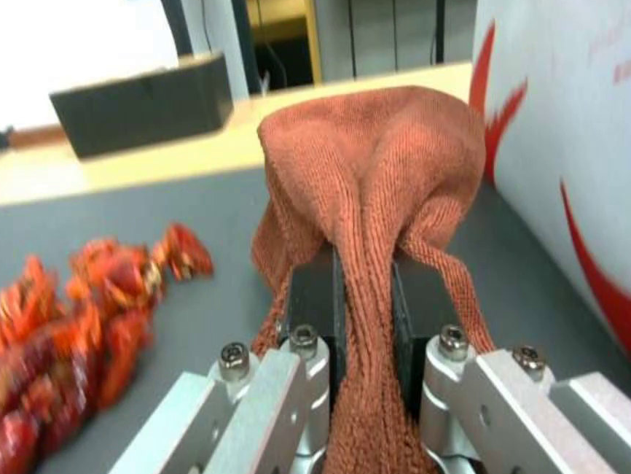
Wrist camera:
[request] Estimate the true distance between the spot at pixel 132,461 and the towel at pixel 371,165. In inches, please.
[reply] 4.2 in
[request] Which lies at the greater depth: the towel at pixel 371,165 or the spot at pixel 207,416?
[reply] the towel at pixel 371,165
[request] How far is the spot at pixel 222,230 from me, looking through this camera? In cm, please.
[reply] 33.4 cm
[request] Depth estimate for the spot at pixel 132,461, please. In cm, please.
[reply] 6.5 cm
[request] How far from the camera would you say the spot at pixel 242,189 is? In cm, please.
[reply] 39.1 cm
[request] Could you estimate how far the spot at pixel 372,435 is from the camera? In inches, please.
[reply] 3.7 in
